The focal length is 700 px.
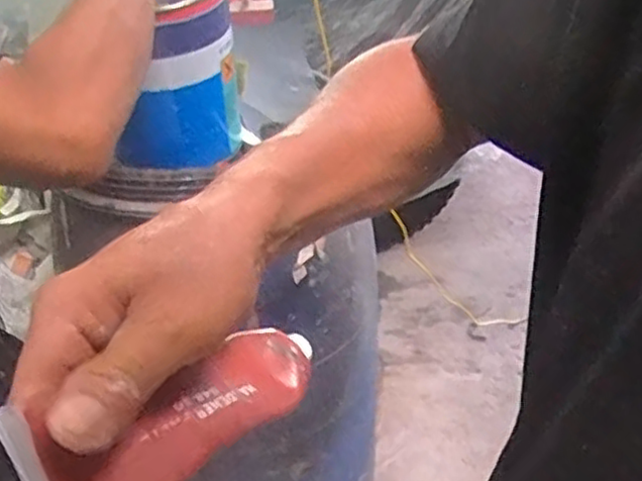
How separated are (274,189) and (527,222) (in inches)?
93.80

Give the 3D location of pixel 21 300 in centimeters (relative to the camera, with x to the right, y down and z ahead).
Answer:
(-53.9, 10.8, 123.5)

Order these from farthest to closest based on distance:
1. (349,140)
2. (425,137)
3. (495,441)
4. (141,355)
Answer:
1. (495,441)
2. (425,137)
3. (349,140)
4. (141,355)

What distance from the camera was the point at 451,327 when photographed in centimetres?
214.0

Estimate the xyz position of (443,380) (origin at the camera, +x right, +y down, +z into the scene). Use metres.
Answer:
(0.341, 0.390, 1.982)

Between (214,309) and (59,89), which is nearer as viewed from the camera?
(214,309)

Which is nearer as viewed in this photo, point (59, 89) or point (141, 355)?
point (141, 355)

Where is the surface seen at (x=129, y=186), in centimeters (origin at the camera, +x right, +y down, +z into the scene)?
(-21.5, -6.1, 77.8)

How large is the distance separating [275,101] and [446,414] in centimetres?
105.9

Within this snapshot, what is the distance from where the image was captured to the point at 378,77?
0.42m

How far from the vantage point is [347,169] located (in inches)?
14.53

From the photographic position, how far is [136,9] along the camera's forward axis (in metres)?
0.56

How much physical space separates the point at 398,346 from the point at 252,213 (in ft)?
5.99

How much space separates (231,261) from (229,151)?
0.59 meters

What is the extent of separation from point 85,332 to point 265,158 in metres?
0.12

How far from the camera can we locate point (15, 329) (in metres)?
1.26

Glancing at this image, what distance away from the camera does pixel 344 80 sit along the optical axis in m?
0.41

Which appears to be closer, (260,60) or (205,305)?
(205,305)

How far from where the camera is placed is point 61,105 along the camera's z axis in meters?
0.49

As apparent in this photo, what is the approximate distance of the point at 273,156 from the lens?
13.10 inches

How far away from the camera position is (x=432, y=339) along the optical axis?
6.888 ft

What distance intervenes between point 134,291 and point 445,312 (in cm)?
200.8

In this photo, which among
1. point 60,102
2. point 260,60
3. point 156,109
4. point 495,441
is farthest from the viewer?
point 260,60
